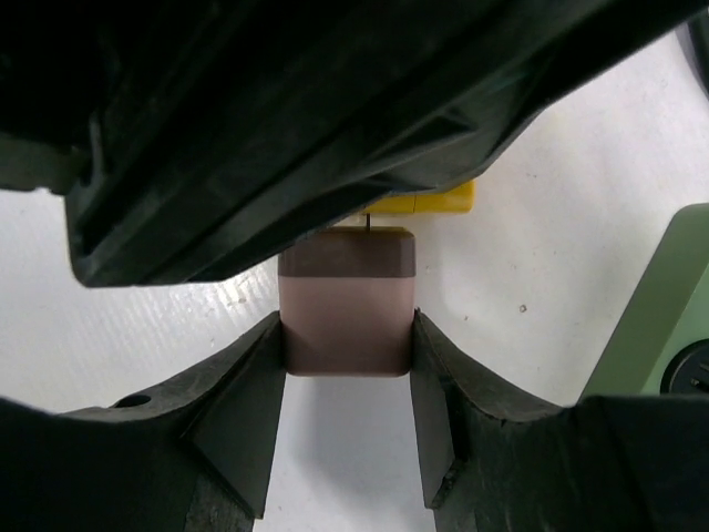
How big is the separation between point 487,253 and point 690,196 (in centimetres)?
8.4

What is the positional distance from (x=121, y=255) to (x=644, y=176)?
19.0cm

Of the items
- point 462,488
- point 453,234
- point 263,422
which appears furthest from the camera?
point 453,234

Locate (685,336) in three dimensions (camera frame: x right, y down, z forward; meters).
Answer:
(0.107, 0.024, 0.144)

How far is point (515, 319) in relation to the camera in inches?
6.77

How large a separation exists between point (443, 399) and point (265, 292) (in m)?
0.109

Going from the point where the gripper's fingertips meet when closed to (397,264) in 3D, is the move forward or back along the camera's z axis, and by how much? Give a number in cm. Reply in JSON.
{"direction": "back", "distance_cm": 2.1}

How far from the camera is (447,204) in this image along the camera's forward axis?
0.395 feet

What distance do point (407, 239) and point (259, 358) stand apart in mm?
54

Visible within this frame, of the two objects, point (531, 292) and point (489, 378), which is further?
point (531, 292)

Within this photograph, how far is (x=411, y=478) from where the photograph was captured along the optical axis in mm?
173

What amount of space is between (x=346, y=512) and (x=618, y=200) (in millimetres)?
165

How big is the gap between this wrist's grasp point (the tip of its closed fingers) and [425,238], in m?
0.047

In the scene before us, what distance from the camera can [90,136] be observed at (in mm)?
36

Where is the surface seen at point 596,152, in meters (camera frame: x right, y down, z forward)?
(0.092, -0.044, 0.170)

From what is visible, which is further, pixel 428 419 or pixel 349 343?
pixel 349 343

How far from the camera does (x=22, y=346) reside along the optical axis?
17.2 centimetres

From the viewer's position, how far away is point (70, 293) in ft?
0.564

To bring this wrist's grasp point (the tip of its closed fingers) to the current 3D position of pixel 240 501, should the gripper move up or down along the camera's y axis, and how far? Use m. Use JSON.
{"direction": "down", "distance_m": 0.032}

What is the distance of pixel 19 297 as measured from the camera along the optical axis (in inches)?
6.77

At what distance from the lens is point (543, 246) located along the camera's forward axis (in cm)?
17.1

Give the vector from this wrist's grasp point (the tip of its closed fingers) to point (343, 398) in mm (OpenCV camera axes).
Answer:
(-2, 35, 23)

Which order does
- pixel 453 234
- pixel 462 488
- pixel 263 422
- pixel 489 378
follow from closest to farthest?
pixel 462 488 → pixel 489 378 → pixel 263 422 → pixel 453 234

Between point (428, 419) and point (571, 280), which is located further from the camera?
point (571, 280)

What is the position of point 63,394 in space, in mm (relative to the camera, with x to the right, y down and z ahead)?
(-120, 52, 173)

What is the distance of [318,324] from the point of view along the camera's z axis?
129 millimetres

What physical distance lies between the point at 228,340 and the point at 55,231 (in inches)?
3.21
